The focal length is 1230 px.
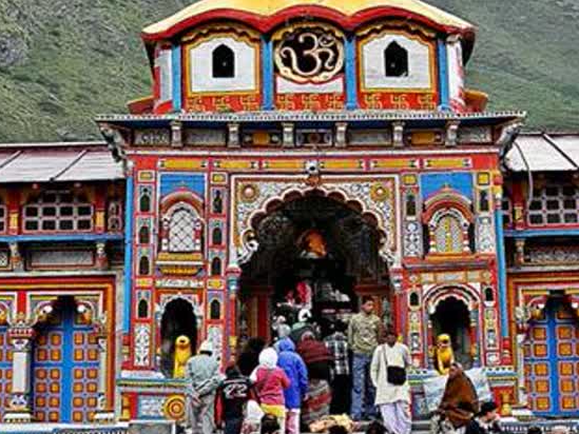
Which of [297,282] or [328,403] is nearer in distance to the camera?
[328,403]

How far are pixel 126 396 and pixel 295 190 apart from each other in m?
4.99

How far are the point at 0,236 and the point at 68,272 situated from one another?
4.97ft

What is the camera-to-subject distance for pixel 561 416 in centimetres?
2458

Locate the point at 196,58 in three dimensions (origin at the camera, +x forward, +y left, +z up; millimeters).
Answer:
(24177, 1819, 3114)

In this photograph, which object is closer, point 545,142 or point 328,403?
point 328,403

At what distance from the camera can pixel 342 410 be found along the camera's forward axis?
21855 mm

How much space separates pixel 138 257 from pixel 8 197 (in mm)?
3623

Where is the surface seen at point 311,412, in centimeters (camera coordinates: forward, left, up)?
(2028, -37, -324)

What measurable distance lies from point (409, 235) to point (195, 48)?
559 cm

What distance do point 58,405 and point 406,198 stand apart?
819 cm

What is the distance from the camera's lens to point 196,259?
2302 cm

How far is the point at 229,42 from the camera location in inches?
948

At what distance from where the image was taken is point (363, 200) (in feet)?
76.6

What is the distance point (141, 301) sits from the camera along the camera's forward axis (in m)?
22.8

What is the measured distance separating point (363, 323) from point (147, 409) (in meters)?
4.36

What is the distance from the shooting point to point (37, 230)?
81.8 feet

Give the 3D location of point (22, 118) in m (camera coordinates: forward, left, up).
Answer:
(79.22, 17.08, 6.31)

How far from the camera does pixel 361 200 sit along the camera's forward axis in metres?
23.3

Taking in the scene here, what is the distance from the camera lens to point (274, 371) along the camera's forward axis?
18.1 meters

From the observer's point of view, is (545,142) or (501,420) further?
(545,142)
